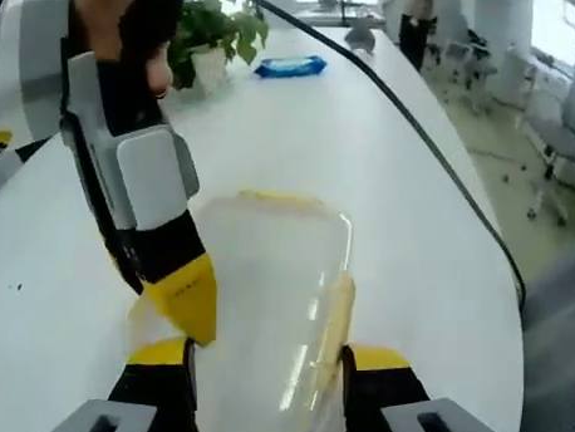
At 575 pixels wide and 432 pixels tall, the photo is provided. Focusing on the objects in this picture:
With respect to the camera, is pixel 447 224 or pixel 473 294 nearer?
pixel 473 294

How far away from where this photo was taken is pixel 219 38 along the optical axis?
491mm

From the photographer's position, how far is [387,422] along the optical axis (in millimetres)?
50

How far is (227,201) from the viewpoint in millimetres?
300

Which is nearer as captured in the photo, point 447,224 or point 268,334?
point 268,334

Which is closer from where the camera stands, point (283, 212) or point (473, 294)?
point (473, 294)

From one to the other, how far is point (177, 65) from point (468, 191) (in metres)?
0.586

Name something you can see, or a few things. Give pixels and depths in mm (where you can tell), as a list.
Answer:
- potted plant (212, 38): 478 mm
- person (416, 0)
- blue pack (291, 65): 592 mm
- yellow latch (339, 320)
- white table (382, 145): 357 mm
- clear plastic container (269, 333)

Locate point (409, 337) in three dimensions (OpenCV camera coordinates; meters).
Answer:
(0.098, 0.093, 0.177)

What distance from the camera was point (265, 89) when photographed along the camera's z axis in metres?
0.554

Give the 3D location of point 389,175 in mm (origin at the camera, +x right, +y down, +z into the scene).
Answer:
(127, -50, 310)

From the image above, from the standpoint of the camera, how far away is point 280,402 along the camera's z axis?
0.153 metres

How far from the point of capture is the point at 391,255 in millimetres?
231

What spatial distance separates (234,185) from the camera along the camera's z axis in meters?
0.321

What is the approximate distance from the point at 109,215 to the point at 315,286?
0.166 metres

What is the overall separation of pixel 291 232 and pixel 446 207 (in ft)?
0.589

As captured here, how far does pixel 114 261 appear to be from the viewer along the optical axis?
0.142m

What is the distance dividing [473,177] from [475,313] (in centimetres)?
20.1
